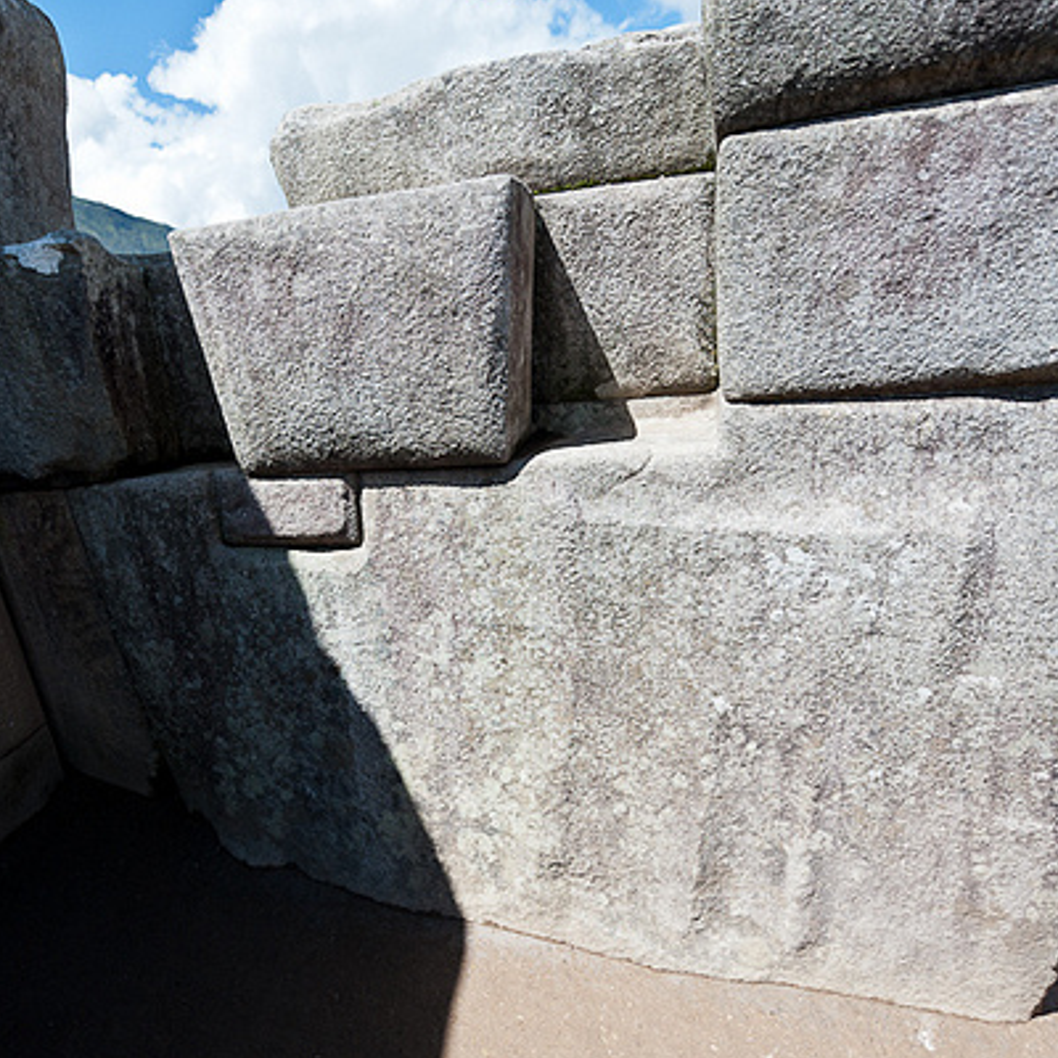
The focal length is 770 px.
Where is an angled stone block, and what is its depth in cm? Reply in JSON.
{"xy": [511, 125], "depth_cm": 163.1}
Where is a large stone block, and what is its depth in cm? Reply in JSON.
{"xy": [675, 689], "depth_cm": 158.7}
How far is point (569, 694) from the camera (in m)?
1.670
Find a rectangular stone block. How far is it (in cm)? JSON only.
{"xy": [993, 231], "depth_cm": 123.9}
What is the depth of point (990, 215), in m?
1.234
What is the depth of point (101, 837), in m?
2.274
